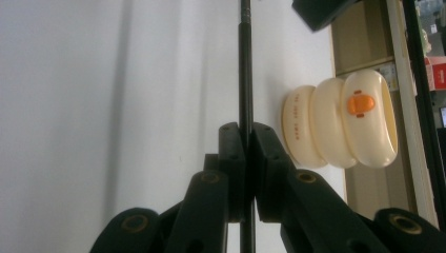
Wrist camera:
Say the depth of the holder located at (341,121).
0.215 meters
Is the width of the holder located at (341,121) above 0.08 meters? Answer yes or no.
Yes
